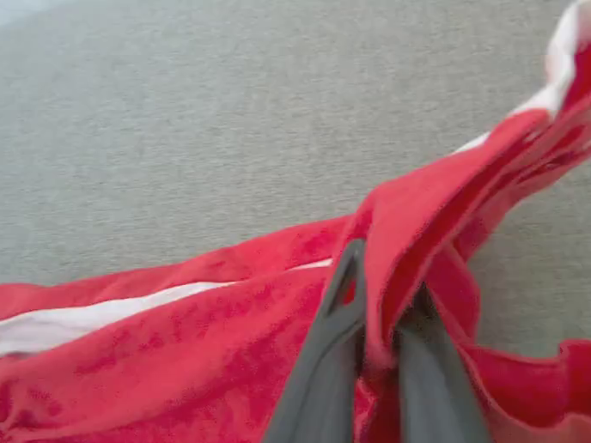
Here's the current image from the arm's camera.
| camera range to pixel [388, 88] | 20.4 cm. |
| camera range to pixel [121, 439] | 18.3 cm. |
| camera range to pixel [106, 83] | 30.5 cm. |
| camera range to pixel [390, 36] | 22.0 cm. |
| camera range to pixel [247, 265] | 18.8 cm. |
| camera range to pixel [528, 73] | 17.7 cm. |
